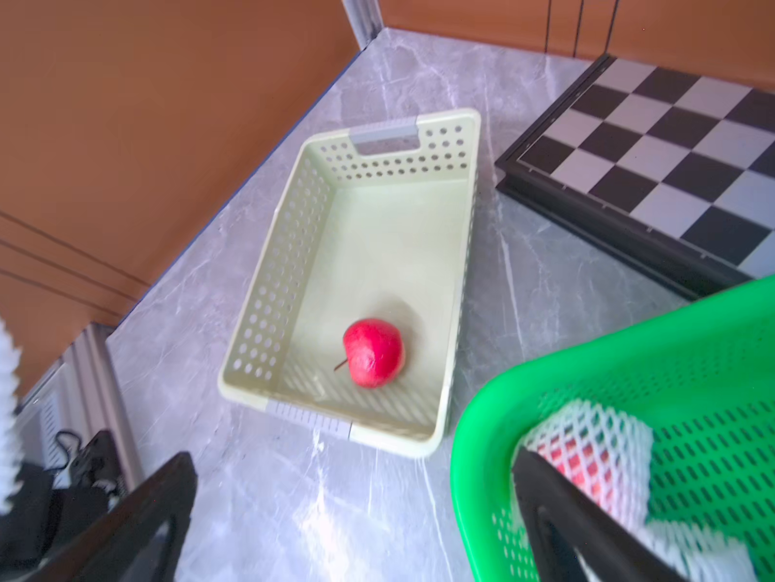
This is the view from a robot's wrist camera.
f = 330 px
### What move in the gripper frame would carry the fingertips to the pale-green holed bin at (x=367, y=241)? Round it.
1 cm right, 5 cm down, 32 cm forward.

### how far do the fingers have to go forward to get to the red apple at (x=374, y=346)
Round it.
17 cm.

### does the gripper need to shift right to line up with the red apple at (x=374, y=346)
Yes.

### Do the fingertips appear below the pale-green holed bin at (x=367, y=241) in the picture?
Yes.

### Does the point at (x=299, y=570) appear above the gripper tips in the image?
No.

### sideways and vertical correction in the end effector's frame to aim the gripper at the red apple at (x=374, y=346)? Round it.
1 cm right, 8 cm down.

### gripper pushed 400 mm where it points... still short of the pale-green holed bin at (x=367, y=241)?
No.

